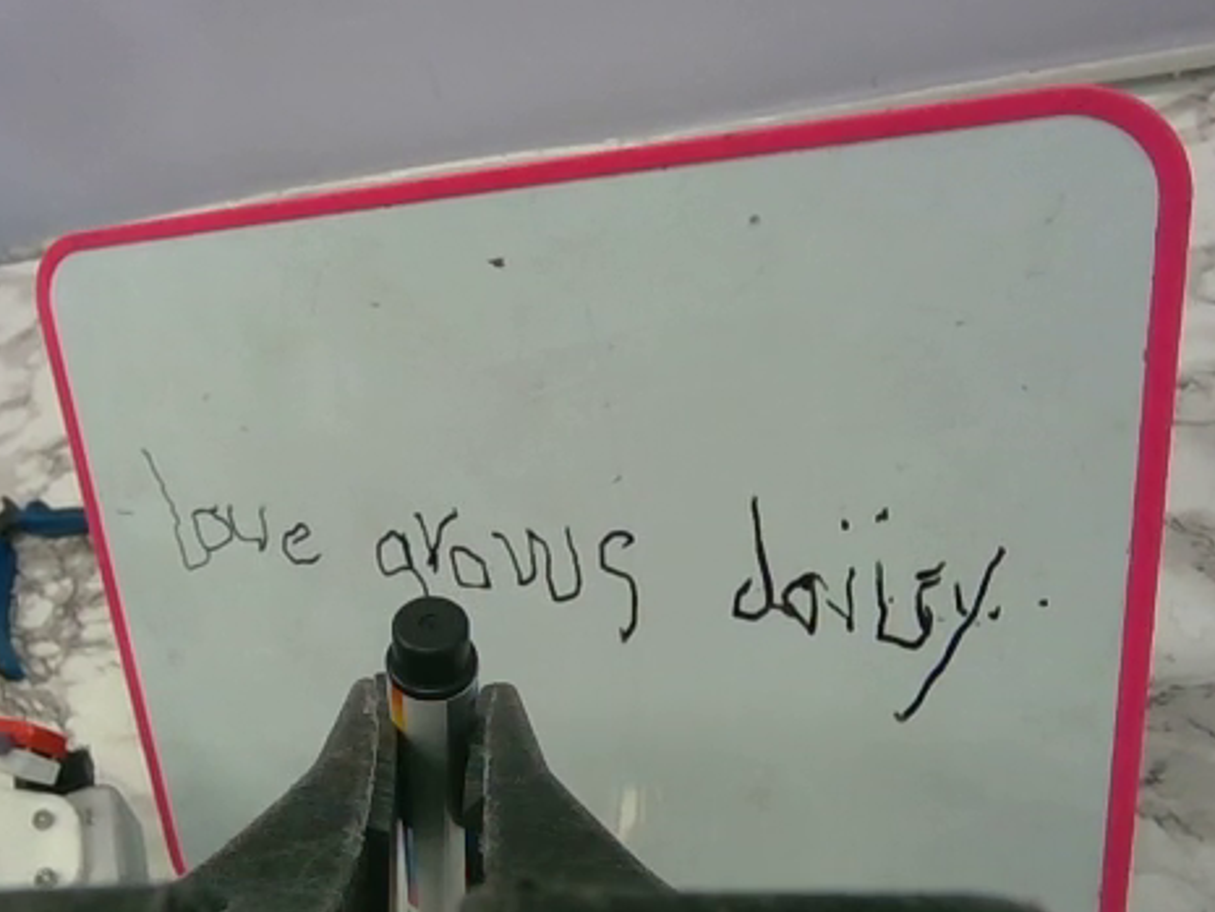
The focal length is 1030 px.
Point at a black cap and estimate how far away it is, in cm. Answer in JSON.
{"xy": [429, 654], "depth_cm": 11.2}
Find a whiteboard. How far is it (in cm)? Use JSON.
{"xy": [766, 432], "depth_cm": 26.4}
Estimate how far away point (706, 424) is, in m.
0.270
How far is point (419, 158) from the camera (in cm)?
74.3
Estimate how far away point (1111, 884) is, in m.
0.262
